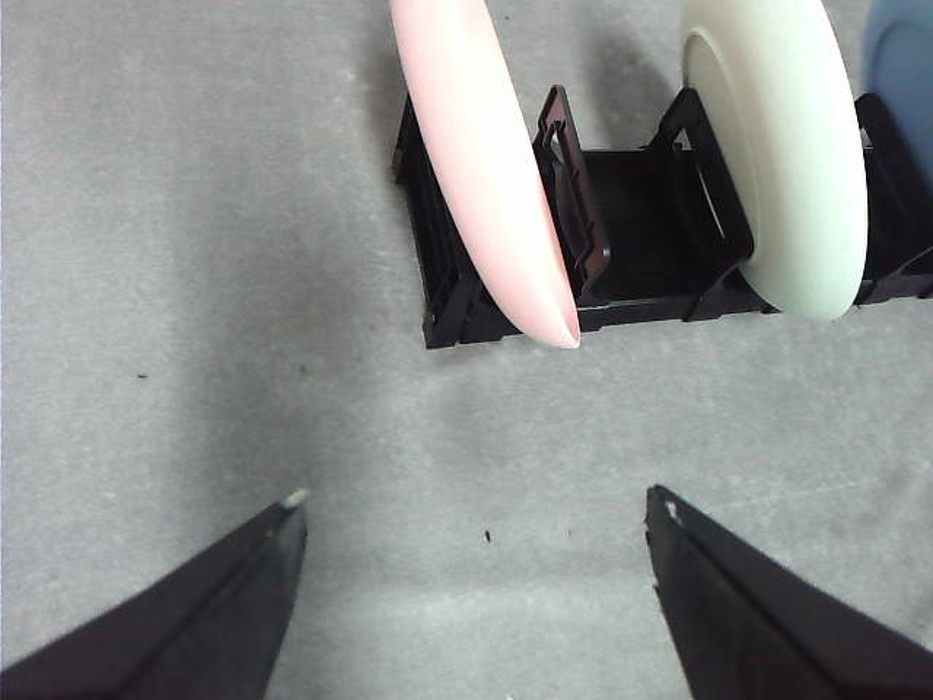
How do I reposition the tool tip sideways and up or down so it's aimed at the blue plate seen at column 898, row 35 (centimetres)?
Right by 23.0 centimetres, then up by 10.6 centimetres.
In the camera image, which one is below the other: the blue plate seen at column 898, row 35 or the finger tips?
The finger tips.
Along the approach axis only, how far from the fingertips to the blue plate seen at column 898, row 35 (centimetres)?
About 29.6 centimetres.
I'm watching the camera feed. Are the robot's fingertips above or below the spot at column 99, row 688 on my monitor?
Above.
